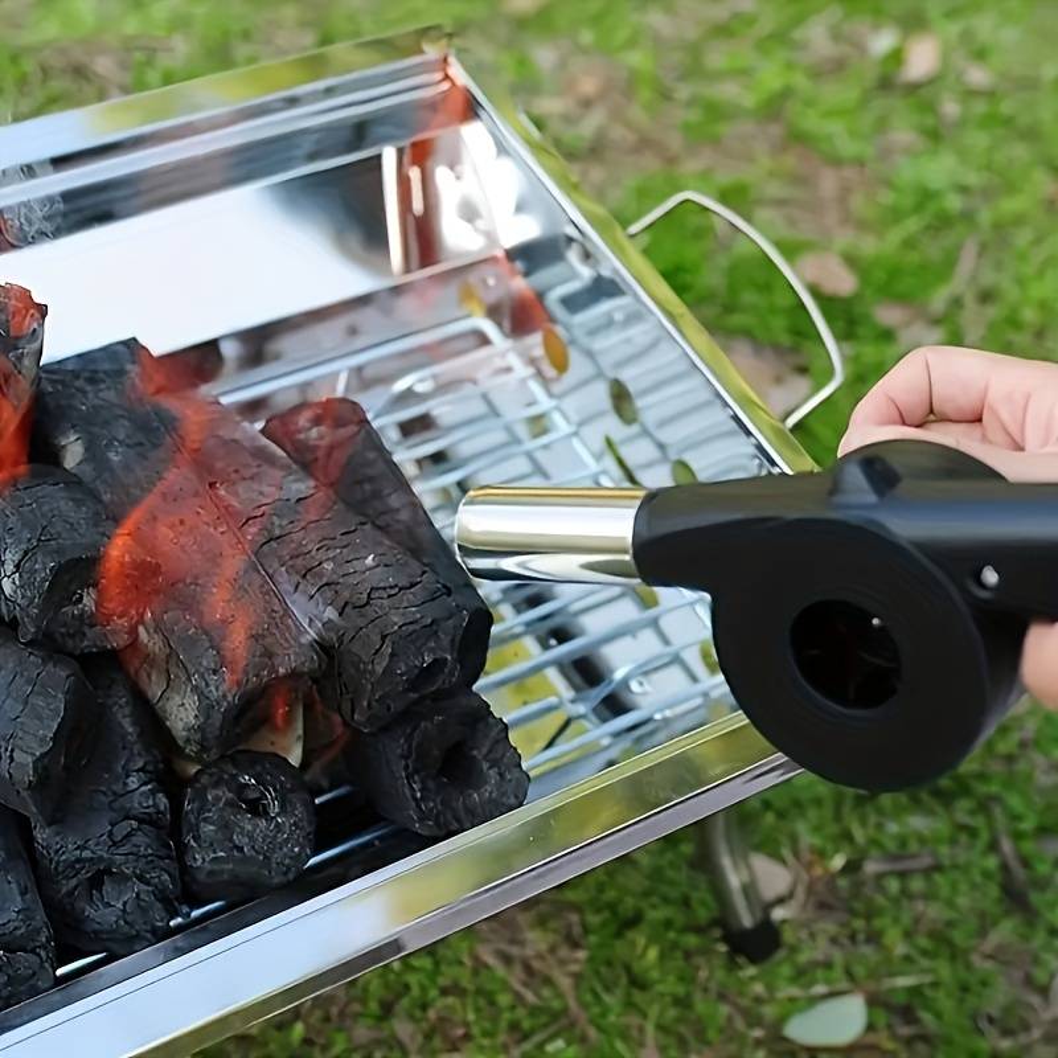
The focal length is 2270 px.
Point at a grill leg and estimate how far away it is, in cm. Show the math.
Location: (734, 888)
Endpoints: (709, 816), (762, 962)
Span in pixels = sqrt((762 - 709)^2 + (962 - 816)^2) = 155 px
Physical span ≈ 6.5 cm
Distance = focal length * physical span / span in pixels = 2270 * 6.5 / 155 = 95.2 cm
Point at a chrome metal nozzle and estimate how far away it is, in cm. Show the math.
Location: (549, 533)
Endpoints: (455, 533), (631, 533)
Span in pixels = 631 - 455 = 176 px
Physical span ≈ 5.1 cm
Distance = focal length * physical span / span in pixels = 2270 * 5.1 / 176 = 65.8 cm
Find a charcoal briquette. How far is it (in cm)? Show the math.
Location: (189, 548)
Endpoints: (82, 357), (249, 730)
Span in pixels = sqrt((249 - 82)^2 + (730 - 357)^2) = 409 px
Physical span ≈ 13.9 cm
Distance = focal length * physical span / span in pixels = 2270 * 13.9 / 409 = 77.1 cm
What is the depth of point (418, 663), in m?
0.764
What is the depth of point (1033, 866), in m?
1.008
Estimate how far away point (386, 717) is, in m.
0.768
